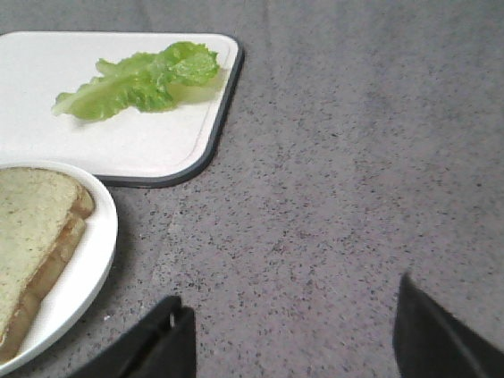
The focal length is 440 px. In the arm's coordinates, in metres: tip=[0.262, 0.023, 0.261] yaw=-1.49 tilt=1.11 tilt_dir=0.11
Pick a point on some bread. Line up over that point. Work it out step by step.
Bread: at (45, 205)
Where the gripper would land: below the picture
Gap right in the picture ≈ -0.180 m
Gap up in the picture ≈ 0.158 m
Picture right, in the arm's axes = (cos(yaw), sin(yaw)) = (cos(-1.49), sin(-1.49)) = (0.081, -0.997)
Picture up, in the arm's axes = (-sin(yaw), cos(yaw)) = (0.997, 0.081)
Move = gap right * picture right + gap up * picture up = -0.180 * (0.081, -0.997) + 0.158 * (0.997, 0.081) = (0.143, 0.192) m
Goal = tip + move = (0.262, 0.023) + (0.143, 0.192) = (0.405, 0.215) m
Length of the move = sqrt(0.143^2 + 0.192^2) = 0.239 m
Lined up to begin with (within 0.02 m)? 0.239 >= 0.02, so no
